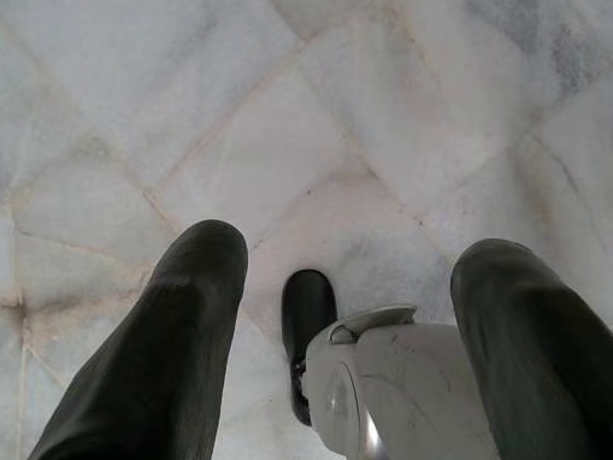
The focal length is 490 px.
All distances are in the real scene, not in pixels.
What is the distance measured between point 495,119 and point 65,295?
0.631 metres

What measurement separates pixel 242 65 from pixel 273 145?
0.117m

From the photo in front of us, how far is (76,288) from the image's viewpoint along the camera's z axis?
2.134 feet

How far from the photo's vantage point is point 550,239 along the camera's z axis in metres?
0.670

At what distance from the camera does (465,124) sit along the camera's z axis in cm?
67.1

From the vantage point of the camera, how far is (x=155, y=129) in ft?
2.167

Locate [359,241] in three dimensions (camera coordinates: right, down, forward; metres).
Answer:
(0.072, 0.016, 0.656)

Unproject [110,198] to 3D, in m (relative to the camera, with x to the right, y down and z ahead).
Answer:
(-0.262, -0.042, 0.656)

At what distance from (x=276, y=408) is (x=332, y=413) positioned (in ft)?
1.178

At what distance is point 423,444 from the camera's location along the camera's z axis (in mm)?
177

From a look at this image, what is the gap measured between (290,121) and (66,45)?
32.1 centimetres

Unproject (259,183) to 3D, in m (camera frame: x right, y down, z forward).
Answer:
(-0.062, -0.062, 0.657)

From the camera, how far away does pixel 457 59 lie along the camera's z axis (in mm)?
675

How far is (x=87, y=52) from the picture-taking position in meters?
0.666

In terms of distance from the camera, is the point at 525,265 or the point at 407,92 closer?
the point at 525,265

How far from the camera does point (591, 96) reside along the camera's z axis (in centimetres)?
68.1

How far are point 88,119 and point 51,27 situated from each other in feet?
0.454

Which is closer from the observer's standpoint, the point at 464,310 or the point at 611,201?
the point at 464,310

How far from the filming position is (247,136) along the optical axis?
660mm

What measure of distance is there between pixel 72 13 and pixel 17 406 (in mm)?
532

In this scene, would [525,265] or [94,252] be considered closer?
[525,265]
